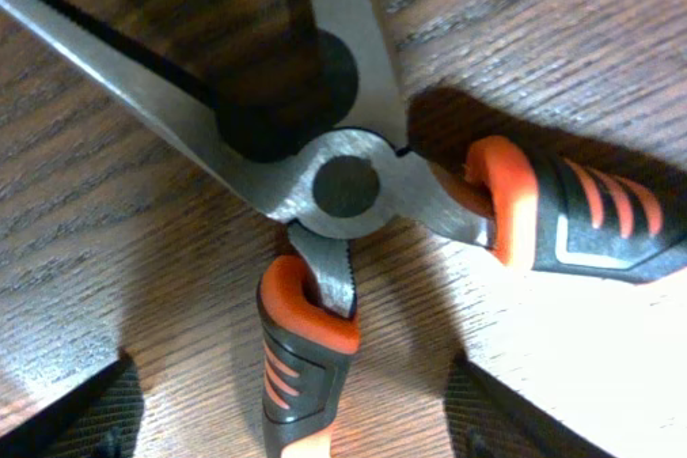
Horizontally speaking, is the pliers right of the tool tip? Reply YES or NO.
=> YES
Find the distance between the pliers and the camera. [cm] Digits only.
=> 5.9
